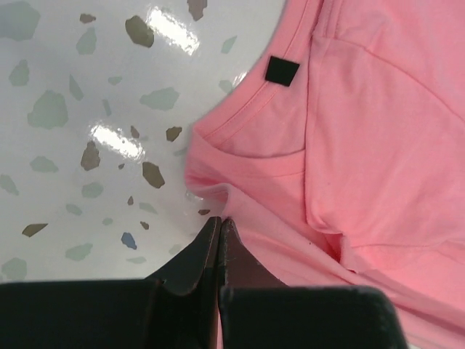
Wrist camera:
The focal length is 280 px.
**Question:** Can the hand, opened 0.046 m, get around the small dark square neck tag at (281, 70)?
**Answer:** yes

**Question:** Work out how far the pink cloth at (336, 169) is from the small dark square neck tag at (281, 70). Give it in metres.
**Answer:** 0.084 m

